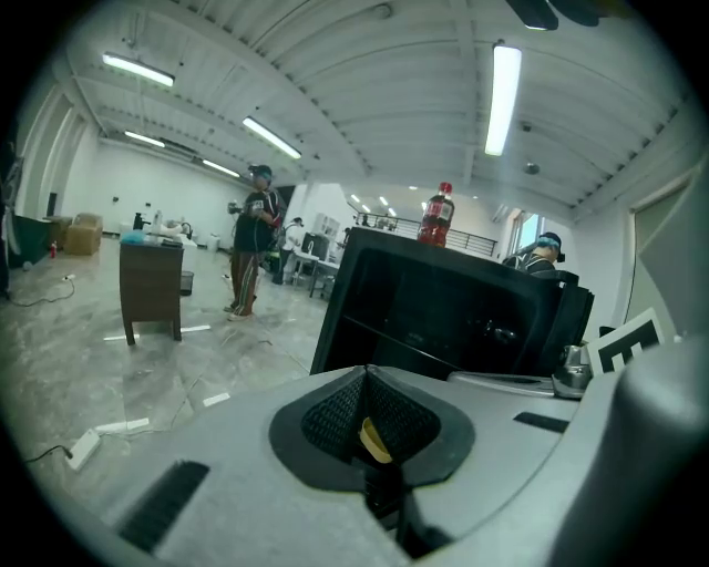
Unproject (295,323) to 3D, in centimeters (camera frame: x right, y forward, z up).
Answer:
(-71.1, 179.1, -44.1)

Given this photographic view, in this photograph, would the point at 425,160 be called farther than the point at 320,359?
Yes

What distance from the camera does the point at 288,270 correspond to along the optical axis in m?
3.179

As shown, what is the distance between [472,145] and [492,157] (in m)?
0.394

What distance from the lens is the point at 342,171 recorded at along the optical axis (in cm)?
287.4

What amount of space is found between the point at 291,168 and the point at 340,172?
1.141 meters

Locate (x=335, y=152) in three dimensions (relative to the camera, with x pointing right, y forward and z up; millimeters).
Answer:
(-390, 2352, 2210)

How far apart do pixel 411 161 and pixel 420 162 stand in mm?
134

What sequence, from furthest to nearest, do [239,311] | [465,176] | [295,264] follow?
[295,264], [465,176], [239,311]

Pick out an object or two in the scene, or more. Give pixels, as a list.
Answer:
- yellow scrap [374, 441]
- open fridge [442, 316]

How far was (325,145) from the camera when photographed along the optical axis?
2.215 m

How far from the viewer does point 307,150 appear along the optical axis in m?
2.434

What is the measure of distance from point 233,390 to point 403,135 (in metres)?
2.862

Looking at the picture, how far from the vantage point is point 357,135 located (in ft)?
6.040

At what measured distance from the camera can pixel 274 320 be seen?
1.686 meters

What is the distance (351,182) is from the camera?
286.1 centimetres

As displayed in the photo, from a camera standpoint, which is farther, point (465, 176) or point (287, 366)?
point (465, 176)

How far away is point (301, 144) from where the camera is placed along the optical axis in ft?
7.461
